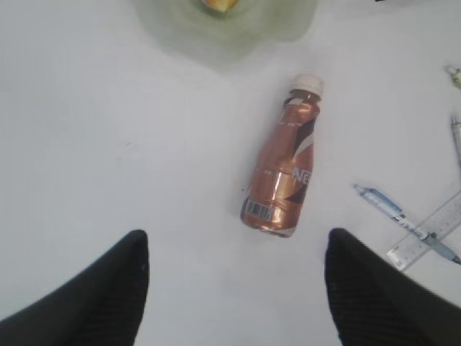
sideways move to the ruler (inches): right by 9
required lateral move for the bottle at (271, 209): right
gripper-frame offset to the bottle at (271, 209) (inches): right by 1, down by 4, forward by 8
